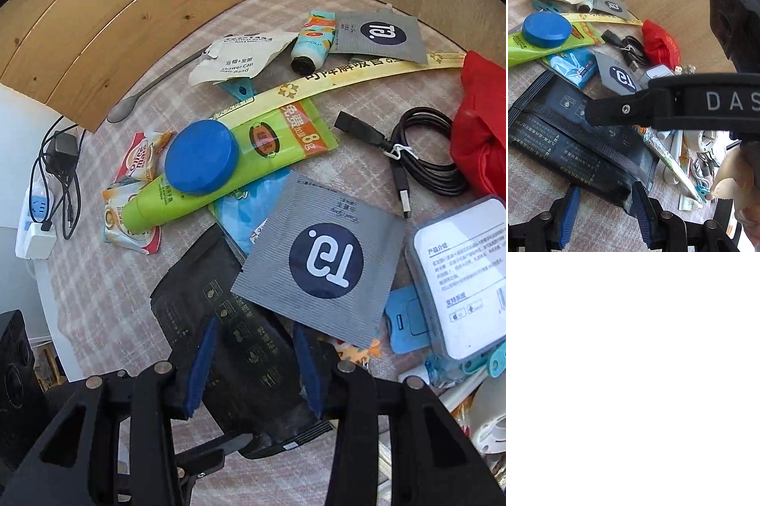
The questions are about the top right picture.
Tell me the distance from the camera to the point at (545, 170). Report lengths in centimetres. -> 10.1 centimeters
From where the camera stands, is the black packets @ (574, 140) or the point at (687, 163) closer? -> the black packets @ (574, 140)
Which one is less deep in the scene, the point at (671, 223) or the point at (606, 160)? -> the point at (671, 223)
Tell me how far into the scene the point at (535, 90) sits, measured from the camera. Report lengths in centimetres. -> 10.5 centimeters
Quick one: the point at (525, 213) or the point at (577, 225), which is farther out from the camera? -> the point at (577, 225)
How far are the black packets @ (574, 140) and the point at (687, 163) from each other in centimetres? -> 16.1 centimeters
